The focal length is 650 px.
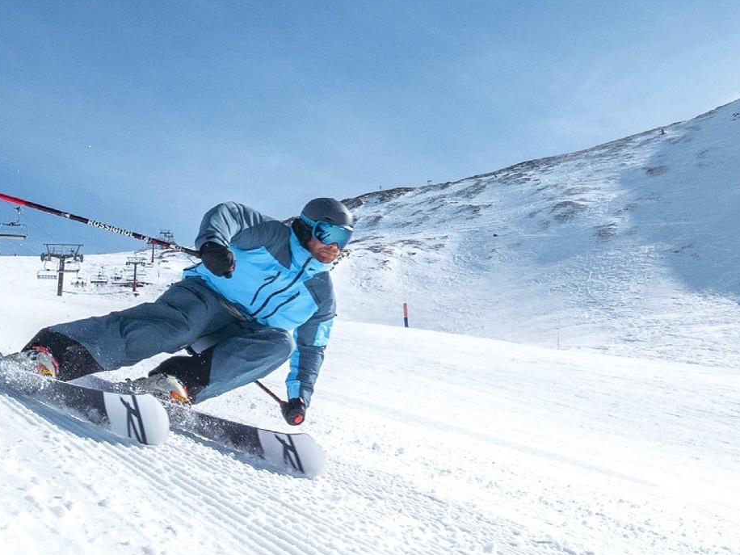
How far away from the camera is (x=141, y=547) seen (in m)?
1.90

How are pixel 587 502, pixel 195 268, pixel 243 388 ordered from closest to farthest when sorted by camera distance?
pixel 587 502 → pixel 195 268 → pixel 243 388

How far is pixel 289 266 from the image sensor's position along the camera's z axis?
4.29 m

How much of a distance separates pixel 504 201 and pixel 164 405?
180 feet

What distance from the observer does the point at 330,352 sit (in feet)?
37.0

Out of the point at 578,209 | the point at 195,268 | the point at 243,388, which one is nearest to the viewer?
the point at 195,268

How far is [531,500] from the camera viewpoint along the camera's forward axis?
373 cm

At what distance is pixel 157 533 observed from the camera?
205cm

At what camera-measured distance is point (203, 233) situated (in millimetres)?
4173

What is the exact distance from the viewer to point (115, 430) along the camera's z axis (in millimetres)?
3352

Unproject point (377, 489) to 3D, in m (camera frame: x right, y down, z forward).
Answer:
(0.08, 0.98, 3.35)

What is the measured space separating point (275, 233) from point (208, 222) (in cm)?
38

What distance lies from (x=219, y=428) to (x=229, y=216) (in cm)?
127

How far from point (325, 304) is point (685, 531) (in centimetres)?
257

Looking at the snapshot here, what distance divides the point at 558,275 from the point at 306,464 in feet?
107

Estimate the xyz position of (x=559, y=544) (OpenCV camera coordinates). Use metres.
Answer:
(0.83, 1.13, 2.85)

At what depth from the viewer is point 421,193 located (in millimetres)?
79210

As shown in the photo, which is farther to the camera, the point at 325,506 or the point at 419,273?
the point at 419,273

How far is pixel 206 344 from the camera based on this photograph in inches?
183

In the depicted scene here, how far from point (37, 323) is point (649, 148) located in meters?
66.3

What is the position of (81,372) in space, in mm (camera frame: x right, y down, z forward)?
(-1407, 447, 3980)

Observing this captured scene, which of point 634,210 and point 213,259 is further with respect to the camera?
point 634,210

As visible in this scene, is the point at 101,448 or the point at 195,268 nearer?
the point at 101,448
